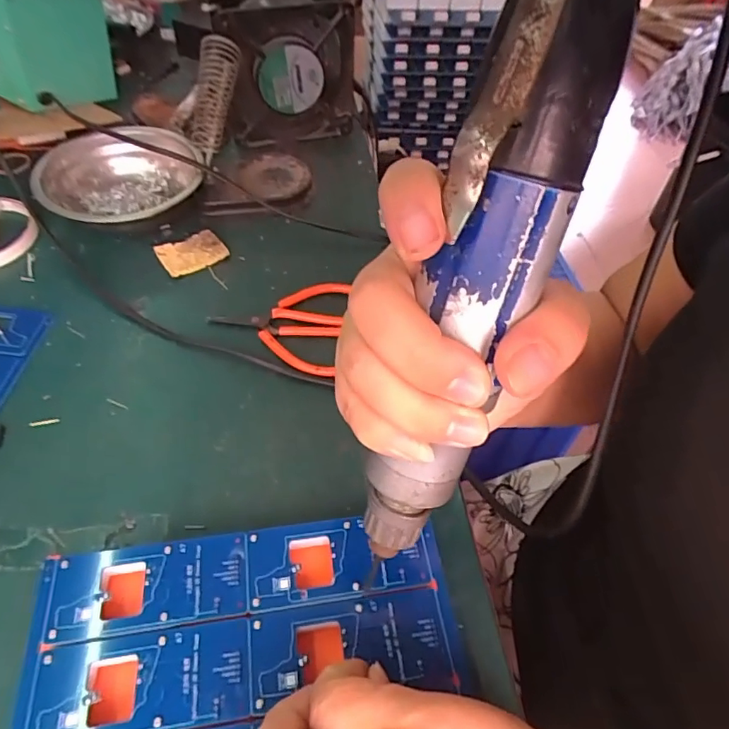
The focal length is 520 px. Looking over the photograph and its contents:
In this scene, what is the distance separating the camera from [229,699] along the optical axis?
0.221 m

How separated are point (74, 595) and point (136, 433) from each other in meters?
0.100

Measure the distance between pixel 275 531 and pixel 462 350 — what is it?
161 mm

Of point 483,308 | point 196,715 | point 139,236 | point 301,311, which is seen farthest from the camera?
point 139,236

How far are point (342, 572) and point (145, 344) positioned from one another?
0.210 m

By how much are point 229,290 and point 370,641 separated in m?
0.262

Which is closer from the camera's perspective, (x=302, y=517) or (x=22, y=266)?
(x=302, y=517)

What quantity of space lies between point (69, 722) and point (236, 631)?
0.233 feet

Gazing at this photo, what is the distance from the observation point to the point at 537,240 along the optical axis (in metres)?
0.146

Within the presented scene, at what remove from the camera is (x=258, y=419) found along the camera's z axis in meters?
0.327

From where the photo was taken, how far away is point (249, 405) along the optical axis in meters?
0.334

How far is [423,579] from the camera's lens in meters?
0.255

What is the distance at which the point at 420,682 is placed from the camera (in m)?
0.231

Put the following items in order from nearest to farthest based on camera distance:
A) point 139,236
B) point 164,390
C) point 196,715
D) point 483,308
point 483,308 < point 196,715 < point 164,390 < point 139,236

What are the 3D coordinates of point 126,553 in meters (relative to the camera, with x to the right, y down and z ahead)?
(-0.116, 0.092, 0.256)

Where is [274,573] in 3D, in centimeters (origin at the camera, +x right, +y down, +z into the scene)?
(-4.4, 10.1, 25.4)

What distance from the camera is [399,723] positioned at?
17.3cm

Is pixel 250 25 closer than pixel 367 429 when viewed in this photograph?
No

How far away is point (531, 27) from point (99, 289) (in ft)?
1.169

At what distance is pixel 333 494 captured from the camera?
300 millimetres

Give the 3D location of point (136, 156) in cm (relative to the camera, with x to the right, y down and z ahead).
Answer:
(-19.8, -18.1, 45.6)

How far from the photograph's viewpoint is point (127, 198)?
44.2 centimetres

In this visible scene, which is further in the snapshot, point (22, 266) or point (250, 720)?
point (22, 266)
